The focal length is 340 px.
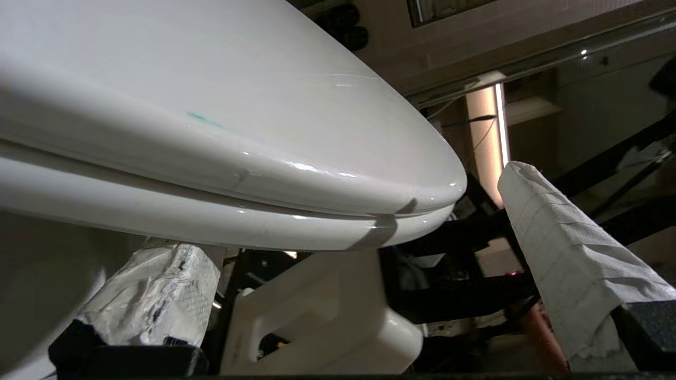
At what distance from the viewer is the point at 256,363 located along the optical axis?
15.39 inches

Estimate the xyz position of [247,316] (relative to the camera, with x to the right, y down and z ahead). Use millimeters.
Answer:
(-119, 158, 447)

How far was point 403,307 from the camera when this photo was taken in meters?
0.30

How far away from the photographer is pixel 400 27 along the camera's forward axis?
60.56 inches

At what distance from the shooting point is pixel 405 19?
5.006 ft

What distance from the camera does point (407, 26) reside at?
1.54 meters

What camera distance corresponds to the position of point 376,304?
31.2cm

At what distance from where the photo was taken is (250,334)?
1.401ft

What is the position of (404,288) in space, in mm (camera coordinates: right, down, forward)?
(58, 82, 302)

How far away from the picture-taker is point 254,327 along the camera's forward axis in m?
0.43

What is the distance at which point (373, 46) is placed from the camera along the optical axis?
1574 millimetres
